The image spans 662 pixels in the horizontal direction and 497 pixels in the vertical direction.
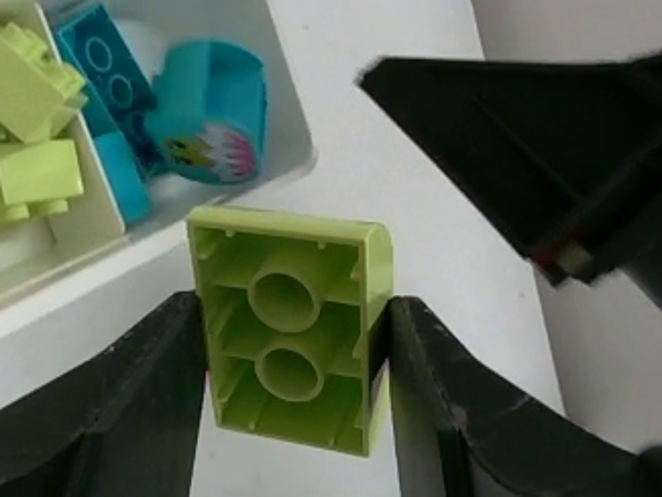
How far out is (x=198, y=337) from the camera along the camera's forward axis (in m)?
0.133

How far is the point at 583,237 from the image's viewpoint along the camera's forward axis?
0.826 feet

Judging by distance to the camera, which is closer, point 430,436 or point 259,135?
point 430,436

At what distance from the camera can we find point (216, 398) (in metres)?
0.148

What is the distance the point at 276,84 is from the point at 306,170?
4.1cm

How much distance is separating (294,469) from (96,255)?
18.5cm

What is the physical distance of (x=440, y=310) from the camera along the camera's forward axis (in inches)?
21.96

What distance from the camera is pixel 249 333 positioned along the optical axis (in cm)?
14.6

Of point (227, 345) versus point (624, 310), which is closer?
point (227, 345)

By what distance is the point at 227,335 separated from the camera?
14.6 cm

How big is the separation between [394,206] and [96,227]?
275 millimetres

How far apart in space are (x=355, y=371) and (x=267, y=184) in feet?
0.627

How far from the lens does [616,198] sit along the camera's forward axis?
0.245 m

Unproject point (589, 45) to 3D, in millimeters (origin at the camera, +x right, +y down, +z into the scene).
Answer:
(232, -182, 705)

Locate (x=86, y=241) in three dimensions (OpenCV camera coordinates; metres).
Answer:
(-0.086, -0.003, 0.283)

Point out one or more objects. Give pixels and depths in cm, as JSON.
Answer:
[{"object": "tray", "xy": [276, 92], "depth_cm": 34.8}, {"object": "yellow-green brick", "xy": [290, 306], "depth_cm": 14.0}]

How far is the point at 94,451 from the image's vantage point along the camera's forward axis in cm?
7.8

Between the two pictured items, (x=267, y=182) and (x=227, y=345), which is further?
(x=267, y=182)
